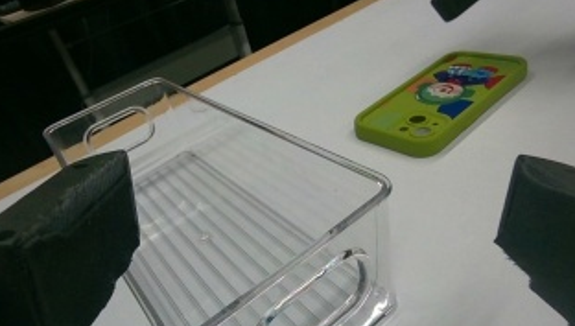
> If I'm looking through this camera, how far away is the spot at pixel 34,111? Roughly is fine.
149 cm
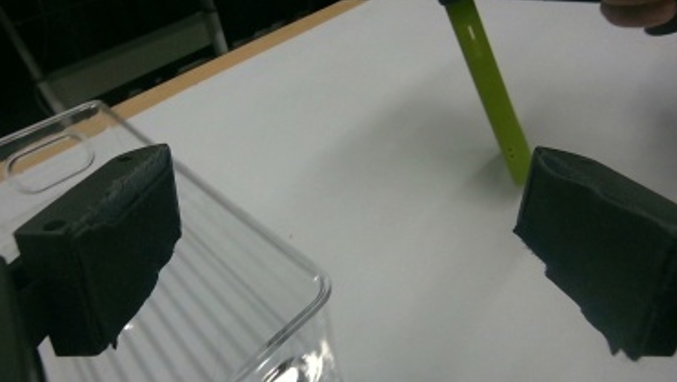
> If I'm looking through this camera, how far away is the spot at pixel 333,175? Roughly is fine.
30 cm
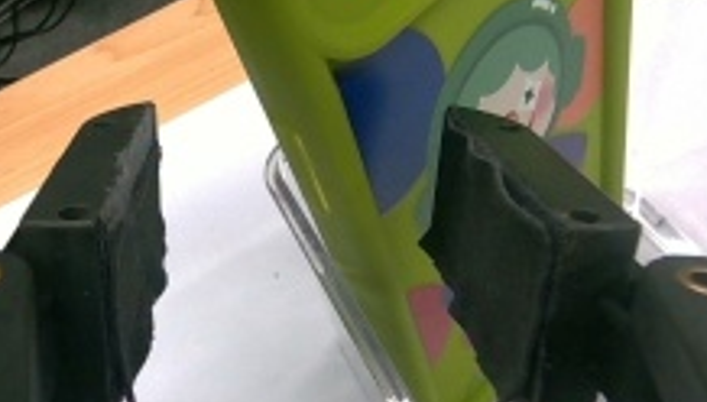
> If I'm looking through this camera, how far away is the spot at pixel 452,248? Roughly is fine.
10 cm
